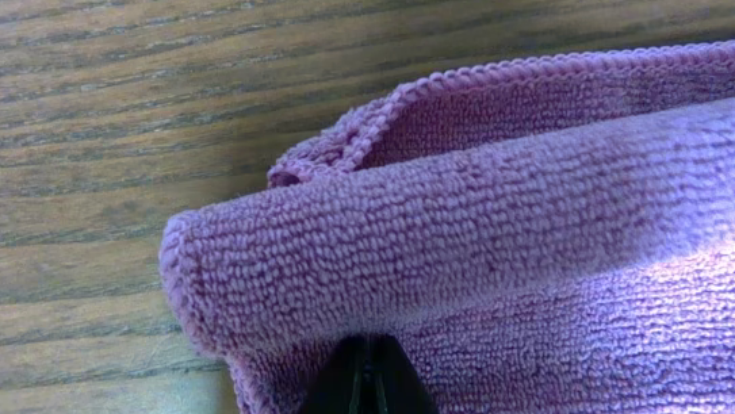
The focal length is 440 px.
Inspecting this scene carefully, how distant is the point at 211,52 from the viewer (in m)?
0.096

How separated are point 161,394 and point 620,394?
102mm

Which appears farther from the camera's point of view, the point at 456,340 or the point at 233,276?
the point at 456,340

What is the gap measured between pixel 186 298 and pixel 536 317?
7.0 cm

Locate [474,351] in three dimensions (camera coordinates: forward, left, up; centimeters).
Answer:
(9.4, -2.3, -3.1)

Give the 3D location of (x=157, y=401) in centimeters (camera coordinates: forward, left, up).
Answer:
(10.0, 4.8, -4.4)

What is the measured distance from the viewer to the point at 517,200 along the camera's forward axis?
7.2 cm

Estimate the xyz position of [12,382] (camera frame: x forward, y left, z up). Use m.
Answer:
(0.099, 0.081, -0.040)

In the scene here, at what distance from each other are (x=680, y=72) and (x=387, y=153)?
0.211 ft

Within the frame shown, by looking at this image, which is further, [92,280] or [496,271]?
[92,280]

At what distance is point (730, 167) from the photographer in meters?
0.072

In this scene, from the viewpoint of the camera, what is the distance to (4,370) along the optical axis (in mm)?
99

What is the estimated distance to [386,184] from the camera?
0.243ft

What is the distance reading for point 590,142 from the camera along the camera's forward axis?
7.5 cm

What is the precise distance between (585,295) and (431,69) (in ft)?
0.195

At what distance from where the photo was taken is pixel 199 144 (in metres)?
0.097

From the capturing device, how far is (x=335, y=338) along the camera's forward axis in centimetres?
8.2

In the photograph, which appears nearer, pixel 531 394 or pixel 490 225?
pixel 490 225

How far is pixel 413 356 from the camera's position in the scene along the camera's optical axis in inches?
3.64

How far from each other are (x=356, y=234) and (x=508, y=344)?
0.046m
